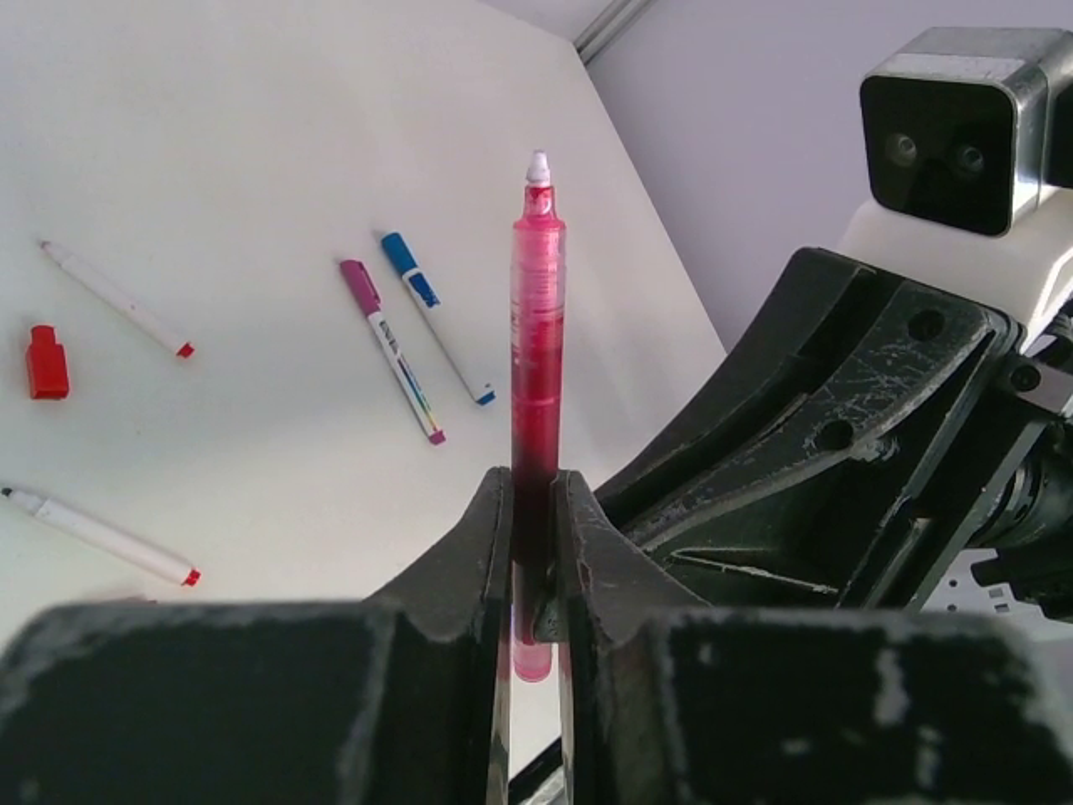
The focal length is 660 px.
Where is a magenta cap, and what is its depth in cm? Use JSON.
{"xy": [356, 275], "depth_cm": 44.4}
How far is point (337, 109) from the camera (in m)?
0.510
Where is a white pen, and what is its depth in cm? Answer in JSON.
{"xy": [64, 259], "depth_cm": 32.4}
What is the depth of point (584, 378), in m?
0.593
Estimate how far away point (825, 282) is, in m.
0.171
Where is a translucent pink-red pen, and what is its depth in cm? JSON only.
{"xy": [539, 269], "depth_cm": 10.9}
